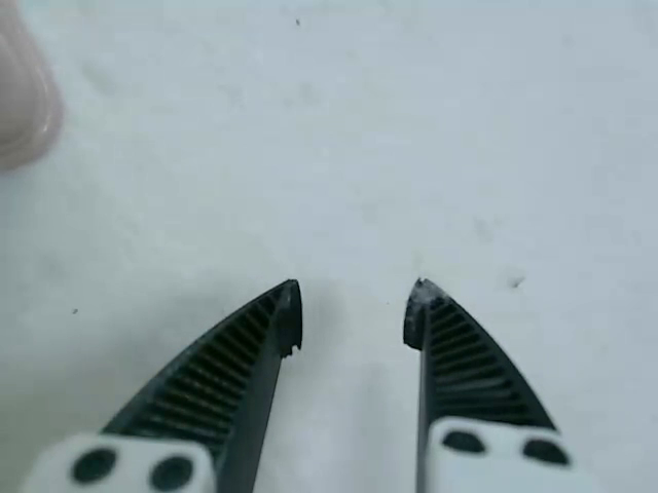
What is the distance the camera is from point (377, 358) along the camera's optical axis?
0.536 ft

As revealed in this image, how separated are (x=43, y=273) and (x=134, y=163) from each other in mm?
46

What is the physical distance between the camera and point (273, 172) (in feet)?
0.545

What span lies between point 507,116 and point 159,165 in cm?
13.9

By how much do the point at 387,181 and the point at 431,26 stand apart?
0.073m

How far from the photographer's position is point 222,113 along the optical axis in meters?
0.169

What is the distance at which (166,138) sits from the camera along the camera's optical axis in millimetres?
164

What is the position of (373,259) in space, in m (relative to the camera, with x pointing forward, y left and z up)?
(0.170, -0.013, -0.005)

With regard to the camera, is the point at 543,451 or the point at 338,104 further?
the point at 338,104

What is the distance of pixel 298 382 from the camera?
15.7 centimetres

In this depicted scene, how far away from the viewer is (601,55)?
21.1 centimetres

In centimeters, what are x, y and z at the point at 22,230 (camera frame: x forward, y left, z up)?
(14.9, 10.1, 0.5)

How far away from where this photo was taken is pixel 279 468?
0.499ft

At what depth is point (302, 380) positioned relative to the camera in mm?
157

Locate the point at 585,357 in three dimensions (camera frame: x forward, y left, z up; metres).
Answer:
(0.187, -0.099, -0.045)

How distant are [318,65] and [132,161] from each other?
3.07 inches

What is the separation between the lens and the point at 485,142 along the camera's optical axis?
0.190 meters

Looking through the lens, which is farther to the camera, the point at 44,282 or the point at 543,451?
the point at 44,282

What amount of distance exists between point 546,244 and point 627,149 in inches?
2.55

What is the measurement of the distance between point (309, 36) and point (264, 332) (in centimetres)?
12.6
